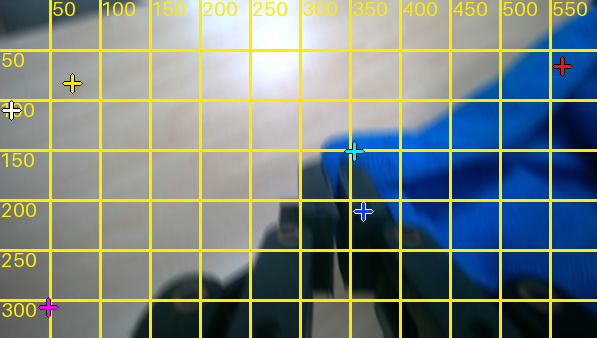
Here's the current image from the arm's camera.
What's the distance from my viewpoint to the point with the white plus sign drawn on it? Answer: approximately 229 mm
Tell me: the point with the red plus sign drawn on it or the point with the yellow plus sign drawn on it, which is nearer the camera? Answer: the point with the red plus sign drawn on it
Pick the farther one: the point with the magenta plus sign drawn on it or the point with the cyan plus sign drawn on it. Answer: the point with the magenta plus sign drawn on it
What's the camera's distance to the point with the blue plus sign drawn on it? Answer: approximately 78 mm
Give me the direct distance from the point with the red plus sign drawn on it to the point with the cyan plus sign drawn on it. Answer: approximately 149 mm
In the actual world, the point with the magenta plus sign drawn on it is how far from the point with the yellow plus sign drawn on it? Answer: approximately 178 mm
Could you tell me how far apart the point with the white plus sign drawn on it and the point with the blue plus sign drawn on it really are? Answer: approximately 283 mm
